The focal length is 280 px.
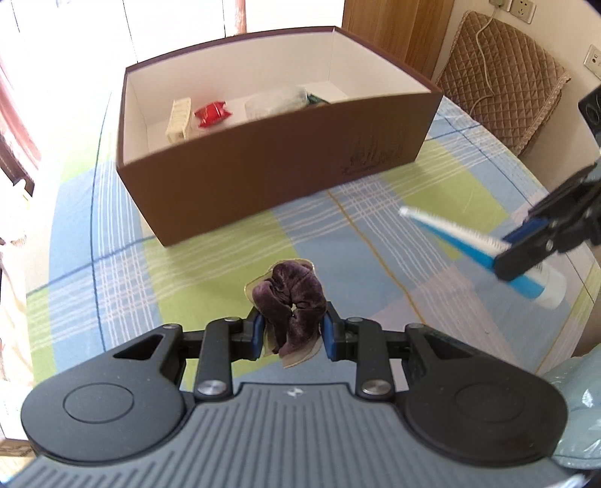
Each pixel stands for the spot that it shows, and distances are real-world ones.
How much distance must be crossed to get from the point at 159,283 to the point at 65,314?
12.8cm

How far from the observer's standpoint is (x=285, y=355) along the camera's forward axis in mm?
132

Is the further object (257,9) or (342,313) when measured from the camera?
(257,9)

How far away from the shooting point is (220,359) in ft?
0.24

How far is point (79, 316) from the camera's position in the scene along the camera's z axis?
0.23 m

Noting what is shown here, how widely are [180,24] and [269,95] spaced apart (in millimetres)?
1405

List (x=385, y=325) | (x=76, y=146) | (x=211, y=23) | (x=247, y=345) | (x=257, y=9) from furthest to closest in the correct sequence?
(x=211, y=23), (x=257, y=9), (x=76, y=146), (x=385, y=325), (x=247, y=345)

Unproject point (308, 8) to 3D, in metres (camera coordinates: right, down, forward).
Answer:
(0.043, -0.744, 0.672)

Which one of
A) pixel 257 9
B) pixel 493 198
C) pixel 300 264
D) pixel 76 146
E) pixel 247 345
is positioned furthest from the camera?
pixel 257 9

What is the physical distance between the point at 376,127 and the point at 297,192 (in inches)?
4.31

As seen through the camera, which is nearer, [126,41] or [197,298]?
[197,298]

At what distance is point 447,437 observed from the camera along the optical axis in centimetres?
3.9

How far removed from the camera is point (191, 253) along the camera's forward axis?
10.70 inches

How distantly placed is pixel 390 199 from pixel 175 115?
30.1 centimetres

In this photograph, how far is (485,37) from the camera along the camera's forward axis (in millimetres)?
560

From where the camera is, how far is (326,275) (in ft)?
0.86

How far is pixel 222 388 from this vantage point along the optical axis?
61 millimetres

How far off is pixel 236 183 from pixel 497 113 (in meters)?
0.91

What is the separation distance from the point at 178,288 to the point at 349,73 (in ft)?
1.33

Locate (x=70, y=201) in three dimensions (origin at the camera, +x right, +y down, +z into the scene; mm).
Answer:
(-320, -54, 302)

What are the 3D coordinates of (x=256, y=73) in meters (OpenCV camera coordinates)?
(-0.061, -0.268, 0.393)

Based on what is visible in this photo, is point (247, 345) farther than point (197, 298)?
No

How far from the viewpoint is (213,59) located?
0.34 m
